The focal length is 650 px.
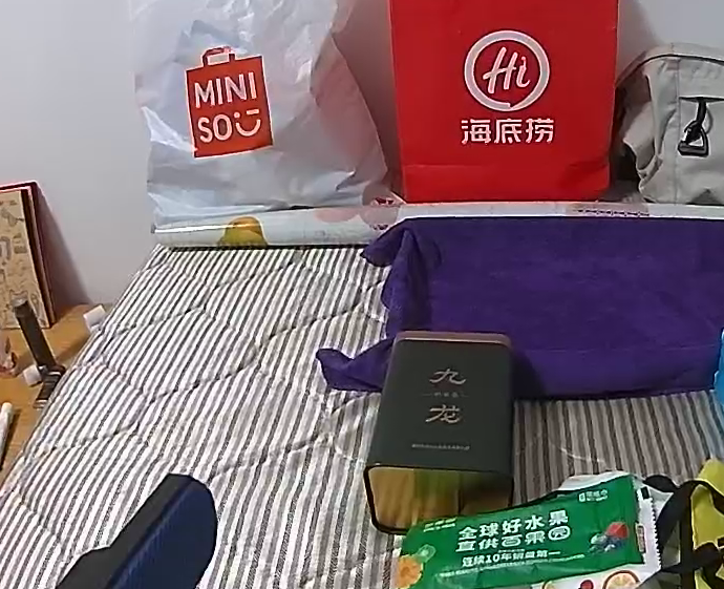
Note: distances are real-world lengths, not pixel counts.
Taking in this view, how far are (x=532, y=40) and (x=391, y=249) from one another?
0.819ft

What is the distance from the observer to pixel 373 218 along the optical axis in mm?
631

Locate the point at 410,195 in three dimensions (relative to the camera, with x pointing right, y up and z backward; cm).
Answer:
(5.2, 10.8, -70.5)

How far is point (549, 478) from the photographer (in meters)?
0.388

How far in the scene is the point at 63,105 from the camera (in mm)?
800

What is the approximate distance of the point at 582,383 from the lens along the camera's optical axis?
0.428 m

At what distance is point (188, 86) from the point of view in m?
0.608

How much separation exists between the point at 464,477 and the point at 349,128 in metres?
0.421

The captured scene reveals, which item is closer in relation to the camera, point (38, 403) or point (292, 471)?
point (292, 471)

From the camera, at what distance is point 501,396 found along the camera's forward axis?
367 mm

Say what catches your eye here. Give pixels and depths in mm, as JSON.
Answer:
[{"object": "striped mattress", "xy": [247, 408], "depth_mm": 474}, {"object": "red paper bag", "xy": [504, 78], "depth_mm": 612}, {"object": "green packet", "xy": [525, 540], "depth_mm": 295}, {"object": "white Miniso bag", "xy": [247, 93], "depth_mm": 594}, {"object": "purple towel", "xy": [582, 309], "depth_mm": 522}, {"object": "dark tin", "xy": [441, 424], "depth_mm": 351}]

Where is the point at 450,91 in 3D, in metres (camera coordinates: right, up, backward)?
(0.085, 0.206, -0.629)

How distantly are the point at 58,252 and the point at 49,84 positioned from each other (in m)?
0.263

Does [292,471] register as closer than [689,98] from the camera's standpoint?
Yes

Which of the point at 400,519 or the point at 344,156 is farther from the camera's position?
the point at 344,156

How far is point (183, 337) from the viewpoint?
55.7cm

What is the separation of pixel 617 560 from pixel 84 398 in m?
0.425

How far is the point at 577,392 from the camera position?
434 mm
